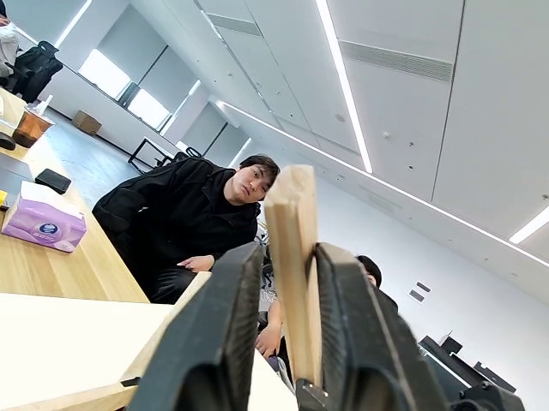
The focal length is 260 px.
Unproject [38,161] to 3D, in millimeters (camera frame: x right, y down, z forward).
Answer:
(-792, -208, 837)

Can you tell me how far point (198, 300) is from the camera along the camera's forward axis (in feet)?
0.212

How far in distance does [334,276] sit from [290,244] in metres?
0.024

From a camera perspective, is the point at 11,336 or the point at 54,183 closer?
the point at 11,336

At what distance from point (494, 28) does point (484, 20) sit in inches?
2.96

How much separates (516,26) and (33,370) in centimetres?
231.5

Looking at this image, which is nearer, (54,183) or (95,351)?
(95,351)

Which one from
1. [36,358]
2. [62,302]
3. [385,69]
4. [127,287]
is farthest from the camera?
[385,69]

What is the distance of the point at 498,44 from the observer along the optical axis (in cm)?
152.6

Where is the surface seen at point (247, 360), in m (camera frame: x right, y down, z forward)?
(-0.009, 0.036, 0.068)

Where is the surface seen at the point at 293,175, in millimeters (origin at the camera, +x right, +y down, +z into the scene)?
(5, -21, 110)

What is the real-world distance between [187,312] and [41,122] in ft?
3.924

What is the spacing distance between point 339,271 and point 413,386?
0.032 metres

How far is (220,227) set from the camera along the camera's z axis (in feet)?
3.322

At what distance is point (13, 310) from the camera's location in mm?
355

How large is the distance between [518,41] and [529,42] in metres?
0.058

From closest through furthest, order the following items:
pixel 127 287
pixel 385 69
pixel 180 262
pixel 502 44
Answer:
pixel 127 287 < pixel 180 262 < pixel 502 44 < pixel 385 69

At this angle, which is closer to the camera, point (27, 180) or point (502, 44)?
point (27, 180)

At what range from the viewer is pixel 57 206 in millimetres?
540

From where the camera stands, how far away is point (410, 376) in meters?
0.047

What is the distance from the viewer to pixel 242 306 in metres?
0.065

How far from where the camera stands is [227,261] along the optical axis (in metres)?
0.080

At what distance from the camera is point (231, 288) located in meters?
0.067
